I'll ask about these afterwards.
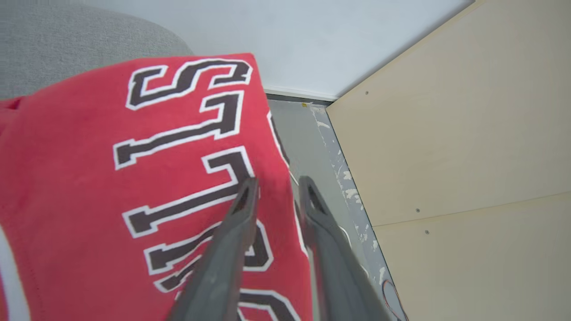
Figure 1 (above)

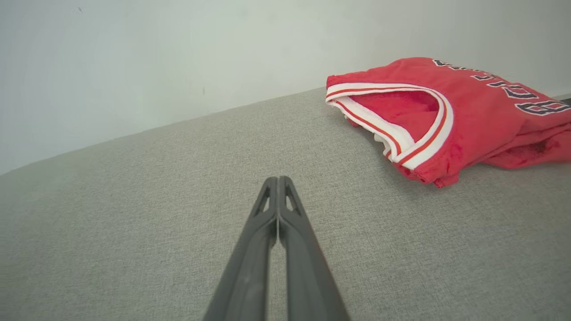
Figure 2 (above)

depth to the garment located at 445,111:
0.19 m
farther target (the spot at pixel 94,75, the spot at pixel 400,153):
the spot at pixel 94,75
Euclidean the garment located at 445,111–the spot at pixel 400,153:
0.06 m
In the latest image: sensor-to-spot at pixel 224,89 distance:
0.60 m
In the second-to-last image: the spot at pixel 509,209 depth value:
0.46 m
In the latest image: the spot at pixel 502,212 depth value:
0.17 m
